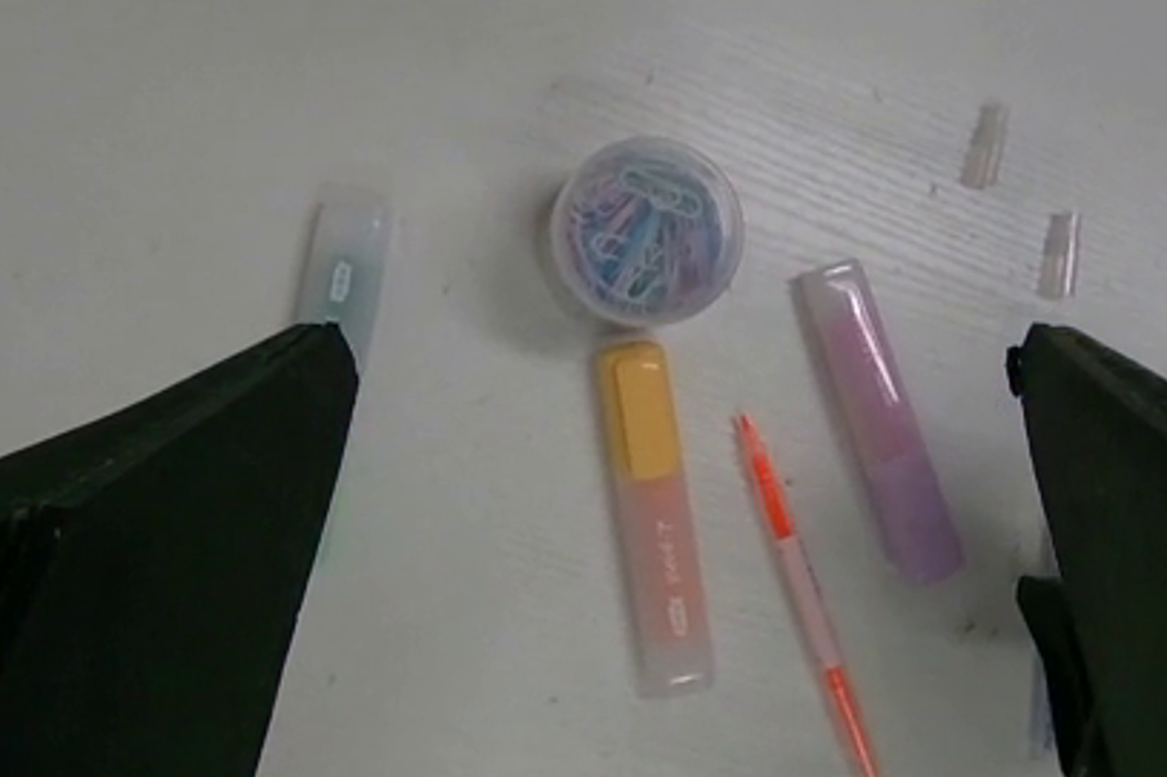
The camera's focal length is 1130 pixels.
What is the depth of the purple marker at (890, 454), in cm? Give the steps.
Actual size ~ 11.7 cm
Edge pixels: (824, 267), (935, 581)
Size in the image = sqrt((935 - 824)**2 + (581 - 267)**2) = 333 px
Depth = focal length * actual size / size in the image = 1130 * 11.7 / 333 = 39.7 cm
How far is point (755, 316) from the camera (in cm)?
40.4
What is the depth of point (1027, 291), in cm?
43.3
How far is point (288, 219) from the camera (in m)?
0.366
